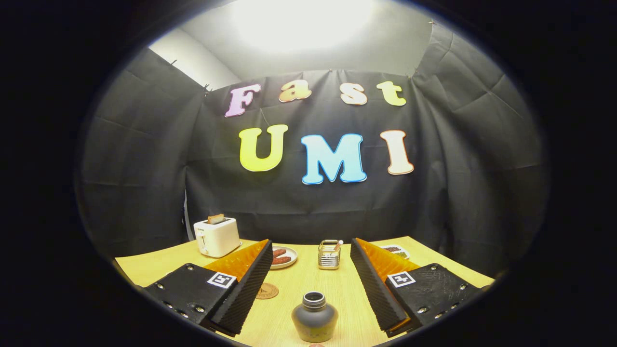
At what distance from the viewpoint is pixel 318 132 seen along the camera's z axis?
2.740ft

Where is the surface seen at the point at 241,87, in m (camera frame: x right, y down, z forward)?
(-0.606, -0.897, 1.014)

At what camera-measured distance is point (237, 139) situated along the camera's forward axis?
925 mm

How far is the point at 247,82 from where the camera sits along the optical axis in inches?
40.41

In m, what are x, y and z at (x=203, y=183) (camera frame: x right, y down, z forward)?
(-0.781, 0.033, 0.931)

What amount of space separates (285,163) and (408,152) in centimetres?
68.4

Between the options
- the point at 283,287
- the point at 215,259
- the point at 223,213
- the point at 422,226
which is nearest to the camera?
the point at 283,287

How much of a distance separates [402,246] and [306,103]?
3.393ft

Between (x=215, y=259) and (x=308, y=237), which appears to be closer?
(x=215, y=259)

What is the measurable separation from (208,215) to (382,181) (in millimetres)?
1120

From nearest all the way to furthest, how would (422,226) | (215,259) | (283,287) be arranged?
(283,287) < (215,259) < (422,226)

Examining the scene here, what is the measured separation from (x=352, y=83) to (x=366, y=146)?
1.818ft

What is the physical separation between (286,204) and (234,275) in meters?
0.75

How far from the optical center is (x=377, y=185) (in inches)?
29.71

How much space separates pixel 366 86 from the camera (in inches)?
33.21

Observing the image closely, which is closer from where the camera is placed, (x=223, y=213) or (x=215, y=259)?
(x=215, y=259)

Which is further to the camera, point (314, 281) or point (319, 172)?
point (319, 172)

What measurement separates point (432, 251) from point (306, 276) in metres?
0.49

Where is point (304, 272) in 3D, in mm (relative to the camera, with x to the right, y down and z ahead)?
(-27, 350, 439)

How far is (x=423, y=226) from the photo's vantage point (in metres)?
0.69

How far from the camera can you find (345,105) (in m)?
0.84

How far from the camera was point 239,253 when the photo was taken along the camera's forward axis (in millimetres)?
113

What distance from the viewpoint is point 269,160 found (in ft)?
2.82
